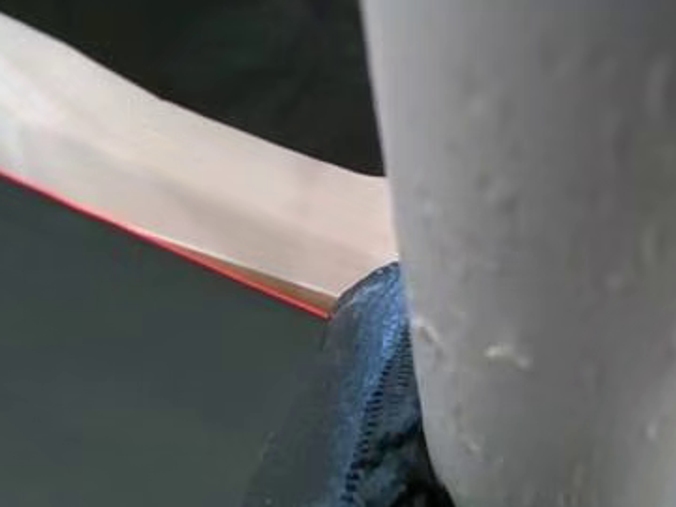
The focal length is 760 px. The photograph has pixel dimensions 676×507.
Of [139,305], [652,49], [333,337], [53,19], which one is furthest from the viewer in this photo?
[53,19]

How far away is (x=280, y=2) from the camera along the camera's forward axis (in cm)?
58.0

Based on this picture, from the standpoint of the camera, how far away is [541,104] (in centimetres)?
4.9

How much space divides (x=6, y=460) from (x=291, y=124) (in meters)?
0.370

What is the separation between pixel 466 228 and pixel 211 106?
0.666 meters

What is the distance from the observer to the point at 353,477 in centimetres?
6.2

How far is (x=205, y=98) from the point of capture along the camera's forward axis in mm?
696

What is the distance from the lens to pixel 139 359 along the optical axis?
1.390 ft

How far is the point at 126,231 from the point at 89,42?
0.308m

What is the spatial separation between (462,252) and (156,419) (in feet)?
1.197

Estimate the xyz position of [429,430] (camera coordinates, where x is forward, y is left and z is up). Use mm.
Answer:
(63, -8, -15)

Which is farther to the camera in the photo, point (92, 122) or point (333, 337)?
point (92, 122)

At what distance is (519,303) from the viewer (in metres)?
0.059

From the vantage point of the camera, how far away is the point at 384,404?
0.215ft

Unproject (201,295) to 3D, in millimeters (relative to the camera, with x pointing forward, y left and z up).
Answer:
(450, 76, -24)

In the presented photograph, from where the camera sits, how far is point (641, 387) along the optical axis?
61 millimetres

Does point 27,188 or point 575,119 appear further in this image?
point 27,188

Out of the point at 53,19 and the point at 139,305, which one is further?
the point at 53,19

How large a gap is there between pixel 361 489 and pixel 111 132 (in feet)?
2.869

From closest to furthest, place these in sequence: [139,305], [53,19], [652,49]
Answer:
[652,49] < [139,305] < [53,19]

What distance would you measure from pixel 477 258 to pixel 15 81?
919 mm

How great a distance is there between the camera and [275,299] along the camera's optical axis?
44.8cm

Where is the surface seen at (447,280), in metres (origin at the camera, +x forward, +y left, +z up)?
(0.062, -0.009, -0.002)
